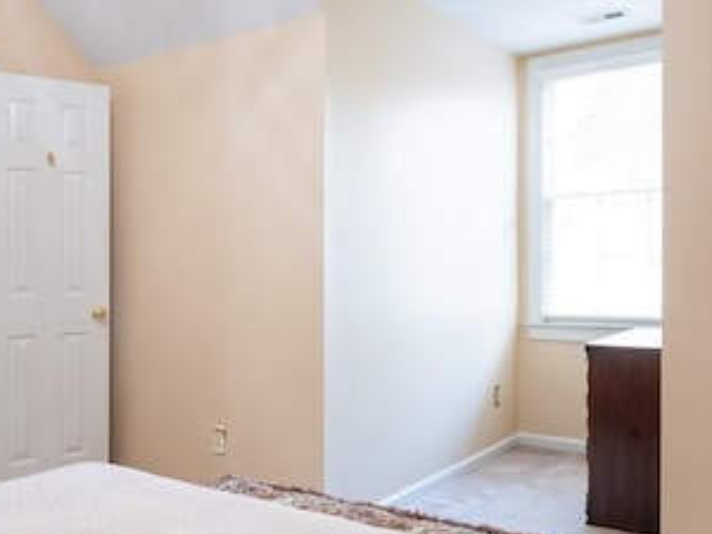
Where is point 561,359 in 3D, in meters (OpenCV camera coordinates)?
(1.27, 0.58, 5.10)

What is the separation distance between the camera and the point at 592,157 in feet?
16.4

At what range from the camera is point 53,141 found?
3.53 meters

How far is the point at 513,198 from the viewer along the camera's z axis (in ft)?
16.9

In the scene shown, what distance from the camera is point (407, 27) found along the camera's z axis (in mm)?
3943

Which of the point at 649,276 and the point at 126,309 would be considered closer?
the point at 126,309

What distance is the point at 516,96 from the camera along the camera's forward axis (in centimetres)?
519

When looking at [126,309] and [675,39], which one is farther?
[126,309]

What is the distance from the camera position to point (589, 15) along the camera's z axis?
4.44 metres

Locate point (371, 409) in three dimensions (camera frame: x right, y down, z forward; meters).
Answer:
(0.06, 0.67, 3.65)

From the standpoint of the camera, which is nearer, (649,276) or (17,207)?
(17,207)

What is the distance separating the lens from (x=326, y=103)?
3.31 metres

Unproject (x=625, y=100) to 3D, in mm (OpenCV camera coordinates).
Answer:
(1595, -1014, 4887)

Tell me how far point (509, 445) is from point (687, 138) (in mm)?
2913

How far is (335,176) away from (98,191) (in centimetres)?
126

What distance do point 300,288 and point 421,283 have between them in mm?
938

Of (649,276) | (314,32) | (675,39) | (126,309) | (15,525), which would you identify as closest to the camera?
(15,525)

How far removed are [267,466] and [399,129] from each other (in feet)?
5.84

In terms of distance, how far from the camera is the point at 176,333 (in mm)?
3717

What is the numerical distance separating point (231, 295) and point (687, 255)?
188 cm

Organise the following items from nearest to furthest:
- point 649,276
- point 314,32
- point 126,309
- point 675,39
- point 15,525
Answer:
point 15,525 → point 675,39 → point 314,32 → point 126,309 → point 649,276

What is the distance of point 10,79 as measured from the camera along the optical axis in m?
3.35

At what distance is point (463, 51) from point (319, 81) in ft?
5.00
